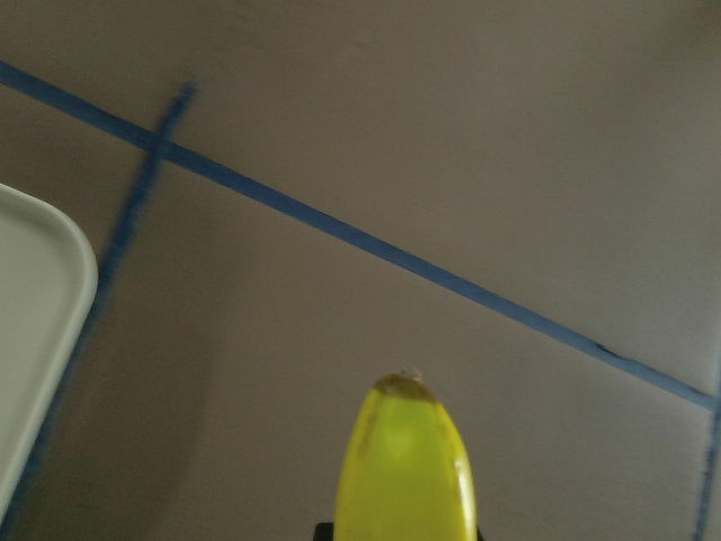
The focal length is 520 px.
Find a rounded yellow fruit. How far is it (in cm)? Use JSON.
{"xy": [407, 481], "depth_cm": 12.1}
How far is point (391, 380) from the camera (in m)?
0.133
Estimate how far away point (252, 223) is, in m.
0.283
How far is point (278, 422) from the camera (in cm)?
27.7
